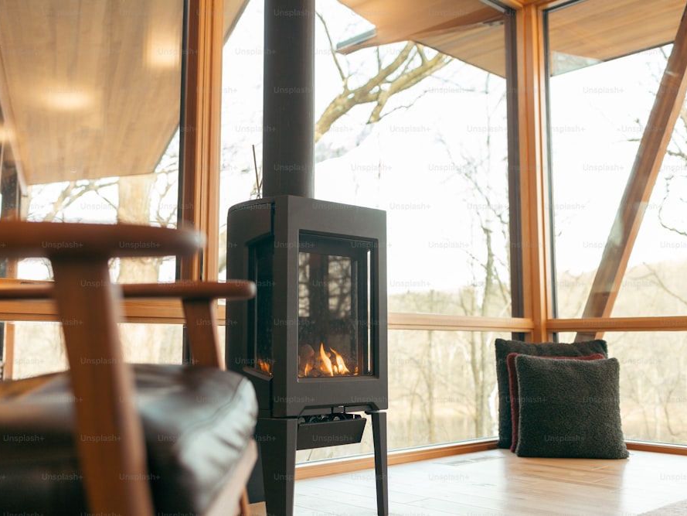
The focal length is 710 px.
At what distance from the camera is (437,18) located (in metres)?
4.17

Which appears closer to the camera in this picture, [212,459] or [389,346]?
[212,459]

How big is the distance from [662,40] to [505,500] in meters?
2.93

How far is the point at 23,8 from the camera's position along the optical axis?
2536 millimetres

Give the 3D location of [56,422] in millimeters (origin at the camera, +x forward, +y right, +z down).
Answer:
(757, -307, 176)

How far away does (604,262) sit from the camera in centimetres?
418

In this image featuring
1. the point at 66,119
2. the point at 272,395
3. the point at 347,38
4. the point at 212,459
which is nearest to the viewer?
the point at 212,459

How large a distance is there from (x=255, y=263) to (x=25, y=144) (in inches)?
37.1

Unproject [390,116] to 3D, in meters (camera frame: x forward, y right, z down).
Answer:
(3.77, 0.25, -0.75)

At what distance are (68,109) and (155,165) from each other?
0.39 metres

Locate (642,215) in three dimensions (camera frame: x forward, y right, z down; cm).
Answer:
(406, 170, -24)

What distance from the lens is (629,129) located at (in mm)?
4174

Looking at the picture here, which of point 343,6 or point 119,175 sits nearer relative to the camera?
point 119,175

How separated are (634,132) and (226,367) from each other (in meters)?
2.93

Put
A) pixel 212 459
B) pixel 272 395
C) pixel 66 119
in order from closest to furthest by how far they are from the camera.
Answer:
1. pixel 212 459
2. pixel 272 395
3. pixel 66 119

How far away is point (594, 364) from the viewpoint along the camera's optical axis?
11.8 feet

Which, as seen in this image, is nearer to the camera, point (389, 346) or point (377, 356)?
point (377, 356)

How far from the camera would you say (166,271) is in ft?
9.18

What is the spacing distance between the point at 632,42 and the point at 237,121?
2536 millimetres

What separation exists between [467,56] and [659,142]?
1208 mm

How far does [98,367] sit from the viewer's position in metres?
0.69

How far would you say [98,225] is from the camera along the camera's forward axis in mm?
681

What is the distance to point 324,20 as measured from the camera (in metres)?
3.55
